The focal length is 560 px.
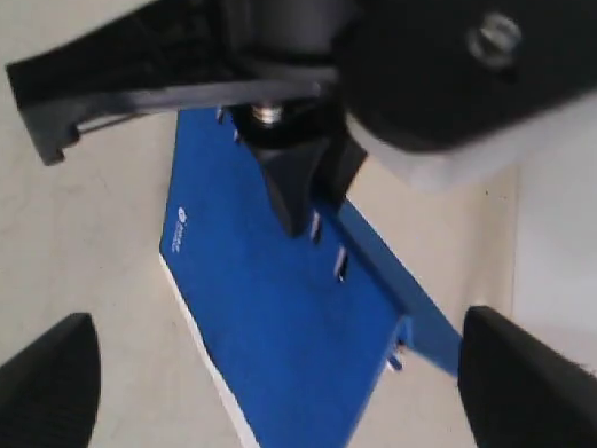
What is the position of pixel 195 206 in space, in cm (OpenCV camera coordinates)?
(-6.0, -1.0, 32.5)

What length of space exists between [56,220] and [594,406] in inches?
13.22

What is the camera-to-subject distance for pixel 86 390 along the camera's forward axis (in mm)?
111

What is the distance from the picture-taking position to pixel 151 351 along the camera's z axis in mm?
386

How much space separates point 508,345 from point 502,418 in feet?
0.044

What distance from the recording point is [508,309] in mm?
606

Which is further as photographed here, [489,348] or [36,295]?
[36,295]

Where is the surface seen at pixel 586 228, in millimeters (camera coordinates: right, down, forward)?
(268, 4, 538)

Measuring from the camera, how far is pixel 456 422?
0.553m

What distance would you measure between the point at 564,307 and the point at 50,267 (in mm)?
457

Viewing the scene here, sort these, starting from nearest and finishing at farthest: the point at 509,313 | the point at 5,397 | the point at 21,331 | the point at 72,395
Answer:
the point at 5,397 → the point at 72,395 → the point at 21,331 → the point at 509,313

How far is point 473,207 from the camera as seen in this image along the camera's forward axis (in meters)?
0.585

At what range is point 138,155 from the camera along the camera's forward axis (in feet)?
1.269

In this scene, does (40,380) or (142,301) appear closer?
(40,380)

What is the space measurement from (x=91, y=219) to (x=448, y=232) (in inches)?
13.50

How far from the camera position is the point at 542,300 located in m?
0.576

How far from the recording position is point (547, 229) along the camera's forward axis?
1.886 feet

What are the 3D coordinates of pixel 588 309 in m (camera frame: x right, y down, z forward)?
(0.264, 0.078, 0.531)

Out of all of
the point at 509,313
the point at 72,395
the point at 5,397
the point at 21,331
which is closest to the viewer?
the point at 5,397

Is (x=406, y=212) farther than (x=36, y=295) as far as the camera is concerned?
Yes

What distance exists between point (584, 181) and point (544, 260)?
0.087 meters

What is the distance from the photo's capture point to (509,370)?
0.330ft

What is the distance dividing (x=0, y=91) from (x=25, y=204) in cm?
7.1
